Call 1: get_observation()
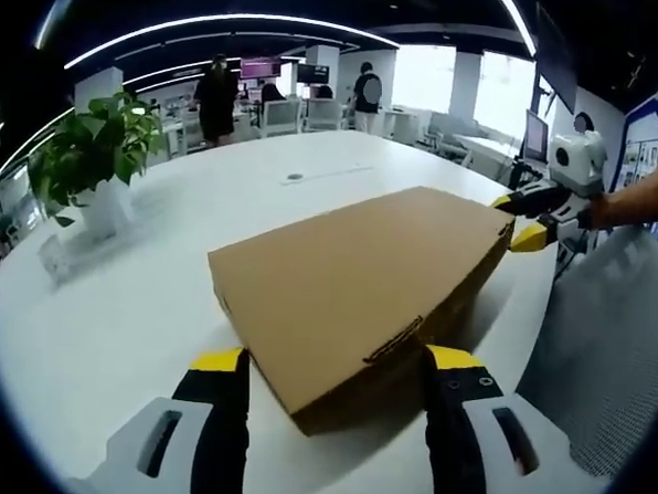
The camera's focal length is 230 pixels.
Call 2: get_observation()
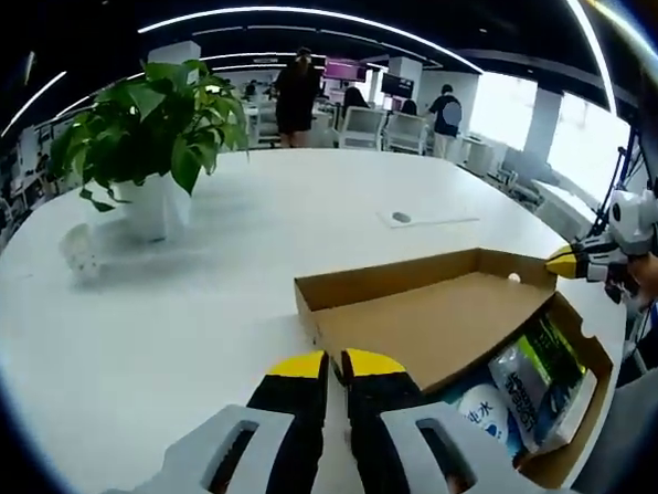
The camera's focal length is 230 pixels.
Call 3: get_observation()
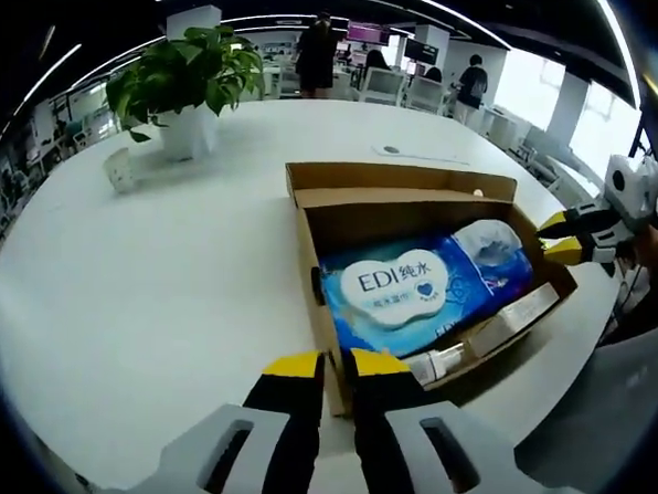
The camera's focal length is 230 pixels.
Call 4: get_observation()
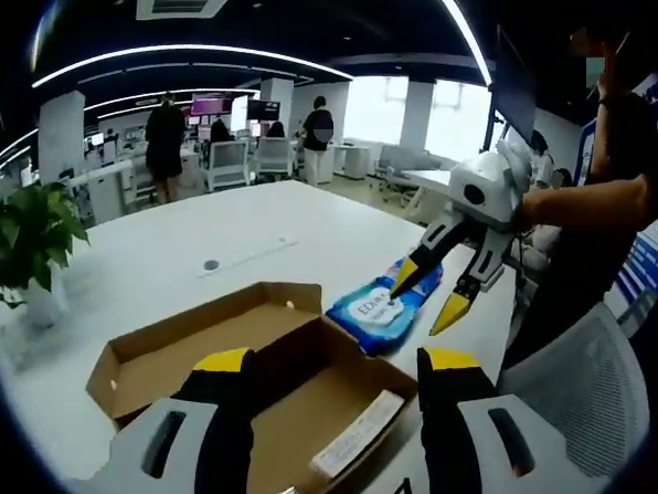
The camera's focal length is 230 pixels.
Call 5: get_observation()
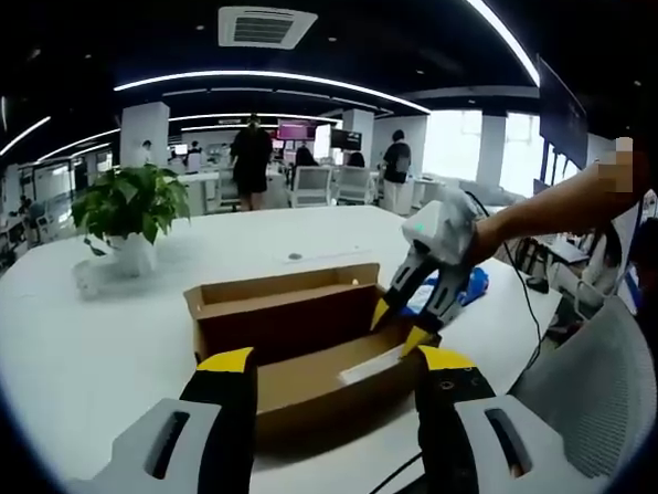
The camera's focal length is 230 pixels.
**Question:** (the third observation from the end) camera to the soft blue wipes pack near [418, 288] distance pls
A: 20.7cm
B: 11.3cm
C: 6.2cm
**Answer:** A

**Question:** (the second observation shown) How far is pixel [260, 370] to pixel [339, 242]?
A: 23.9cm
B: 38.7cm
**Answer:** A

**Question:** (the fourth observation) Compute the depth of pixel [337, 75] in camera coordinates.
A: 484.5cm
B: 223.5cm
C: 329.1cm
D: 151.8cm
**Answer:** A

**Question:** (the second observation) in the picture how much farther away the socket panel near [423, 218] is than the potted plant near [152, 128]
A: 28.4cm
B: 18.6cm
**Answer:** A

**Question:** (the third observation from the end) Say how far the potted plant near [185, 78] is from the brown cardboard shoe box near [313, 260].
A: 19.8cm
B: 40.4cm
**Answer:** B

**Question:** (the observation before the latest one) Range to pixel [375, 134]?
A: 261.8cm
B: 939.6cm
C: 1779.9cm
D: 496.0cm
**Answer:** D

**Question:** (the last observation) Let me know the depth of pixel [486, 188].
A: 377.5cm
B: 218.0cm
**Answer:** A

